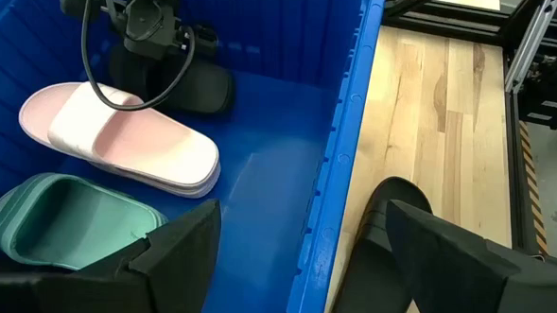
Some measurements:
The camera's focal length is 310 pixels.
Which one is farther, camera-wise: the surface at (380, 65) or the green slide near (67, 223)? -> I'd go with the surface at (380, 65).
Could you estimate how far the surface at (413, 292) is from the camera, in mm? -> Looks like 87 mm.
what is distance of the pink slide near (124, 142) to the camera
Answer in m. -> It's roughly 0.394 m from the lens.
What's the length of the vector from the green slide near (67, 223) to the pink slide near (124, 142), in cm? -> Looks like 11.5 cm.
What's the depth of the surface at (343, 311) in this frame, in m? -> Around 0.361 m.
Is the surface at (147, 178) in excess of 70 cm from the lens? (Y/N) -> N
